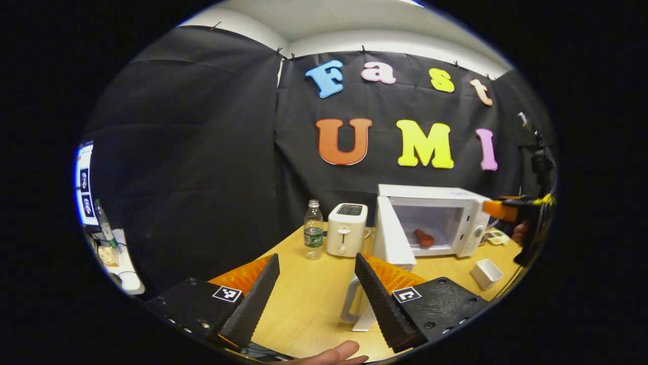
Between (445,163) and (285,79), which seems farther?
(285,79)

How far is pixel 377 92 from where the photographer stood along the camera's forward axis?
77.3cm

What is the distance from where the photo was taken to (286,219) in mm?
1002

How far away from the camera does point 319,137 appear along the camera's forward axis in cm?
88.9

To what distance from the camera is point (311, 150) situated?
35.52 inches

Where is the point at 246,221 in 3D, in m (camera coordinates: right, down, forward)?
(-0.411, 0.221, 0.801)

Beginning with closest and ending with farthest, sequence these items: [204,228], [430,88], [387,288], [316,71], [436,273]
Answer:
1. [387,288]
2. [436,273]
3. [204,228]
4. [430,88]
5. [316,71]

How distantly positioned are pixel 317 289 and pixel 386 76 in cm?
122.4

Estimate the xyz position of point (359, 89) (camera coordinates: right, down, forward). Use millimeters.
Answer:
(231, -661, 797)

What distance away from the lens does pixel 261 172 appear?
2.848ft

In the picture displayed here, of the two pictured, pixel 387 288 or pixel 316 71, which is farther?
pixel 316 71

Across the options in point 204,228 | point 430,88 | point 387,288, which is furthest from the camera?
point 430,88

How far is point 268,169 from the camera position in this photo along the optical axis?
90.5cm

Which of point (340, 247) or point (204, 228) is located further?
point (204, 228)

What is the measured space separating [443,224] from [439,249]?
143 millimetres

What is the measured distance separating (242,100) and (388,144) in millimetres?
848

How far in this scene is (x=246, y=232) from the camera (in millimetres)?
801

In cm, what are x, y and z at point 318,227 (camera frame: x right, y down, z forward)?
(-1.0, 14.0, 45.9)

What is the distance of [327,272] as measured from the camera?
401 millimetres

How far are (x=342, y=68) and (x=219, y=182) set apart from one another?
1078 millimetres

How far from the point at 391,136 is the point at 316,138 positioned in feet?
1.406

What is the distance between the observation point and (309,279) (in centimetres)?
36.7

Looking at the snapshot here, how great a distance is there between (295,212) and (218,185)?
49.6 centimetres
